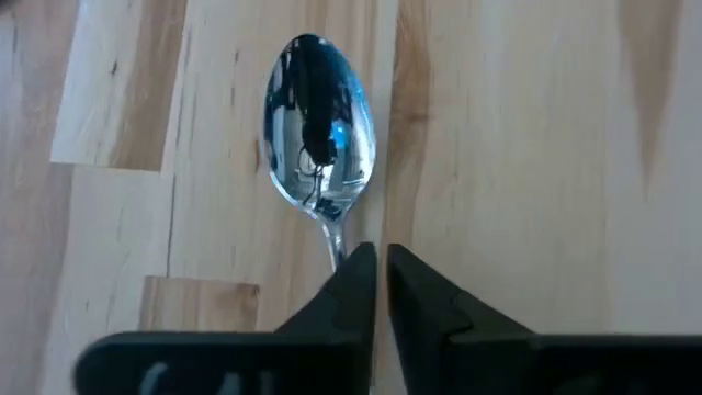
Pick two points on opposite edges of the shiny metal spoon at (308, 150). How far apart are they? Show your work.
Physical size ≈ 3.9 cm
Opposite edges: (264, 150), (375, 150)
Size in the image = 375 − 264 = 111 px
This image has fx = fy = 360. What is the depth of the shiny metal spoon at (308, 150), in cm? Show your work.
Depth = focal length × physical size ÷ size in the image = 360 × 3.9 ÷ 111 = 12.6 cm
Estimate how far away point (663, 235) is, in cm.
15.8
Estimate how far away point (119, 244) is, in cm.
14.5
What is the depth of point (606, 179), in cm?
15.9
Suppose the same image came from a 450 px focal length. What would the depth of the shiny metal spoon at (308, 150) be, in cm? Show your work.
Depth = focal length × physical size ÷ size in the image = 450 × 3.9 ÷ 111 = 15.8 cm
